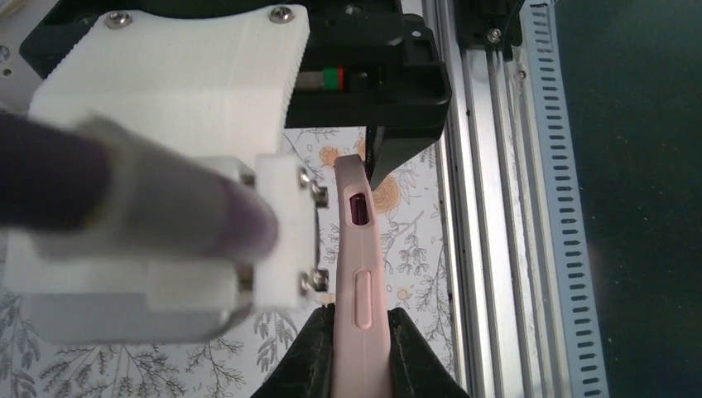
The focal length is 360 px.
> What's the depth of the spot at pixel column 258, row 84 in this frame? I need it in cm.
7.3
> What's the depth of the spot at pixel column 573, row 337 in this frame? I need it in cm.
34.5
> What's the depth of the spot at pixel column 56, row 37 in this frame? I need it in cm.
9.4
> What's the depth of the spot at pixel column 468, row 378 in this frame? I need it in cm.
32.7
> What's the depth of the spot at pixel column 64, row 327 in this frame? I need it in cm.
6.4
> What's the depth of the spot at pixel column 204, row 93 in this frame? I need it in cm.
7.2
